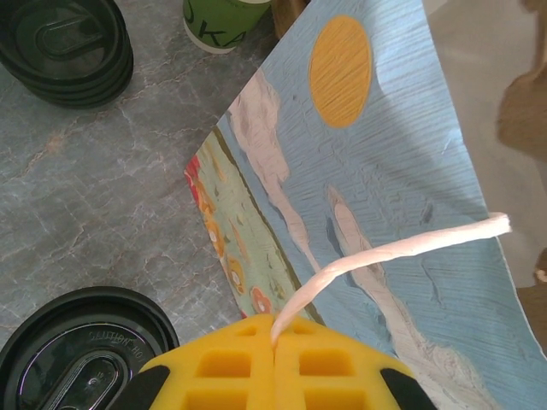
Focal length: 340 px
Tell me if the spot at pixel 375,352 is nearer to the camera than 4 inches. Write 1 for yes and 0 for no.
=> 1
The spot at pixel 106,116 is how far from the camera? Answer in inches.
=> 12 inches or so.
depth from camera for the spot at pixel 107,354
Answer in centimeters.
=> Somewhere near 17 centimeters.
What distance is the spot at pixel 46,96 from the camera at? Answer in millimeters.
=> I'd say 252 millimeters.
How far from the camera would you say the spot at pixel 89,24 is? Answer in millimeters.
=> Approximately 255 millimeters.
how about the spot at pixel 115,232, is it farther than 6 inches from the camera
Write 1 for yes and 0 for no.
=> 1
